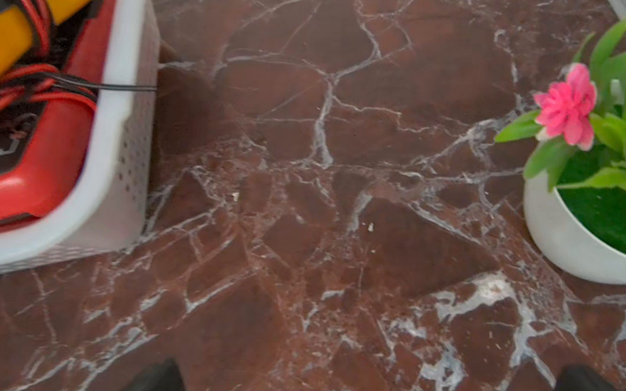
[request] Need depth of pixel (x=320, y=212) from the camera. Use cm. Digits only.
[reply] 29.0
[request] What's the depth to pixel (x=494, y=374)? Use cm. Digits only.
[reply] 23.3
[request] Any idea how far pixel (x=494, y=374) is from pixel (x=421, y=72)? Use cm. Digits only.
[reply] 21.6
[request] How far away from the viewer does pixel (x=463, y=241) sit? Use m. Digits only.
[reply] 0.264
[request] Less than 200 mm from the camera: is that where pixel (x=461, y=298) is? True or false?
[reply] False
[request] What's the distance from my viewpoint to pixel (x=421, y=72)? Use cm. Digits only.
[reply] 32.2
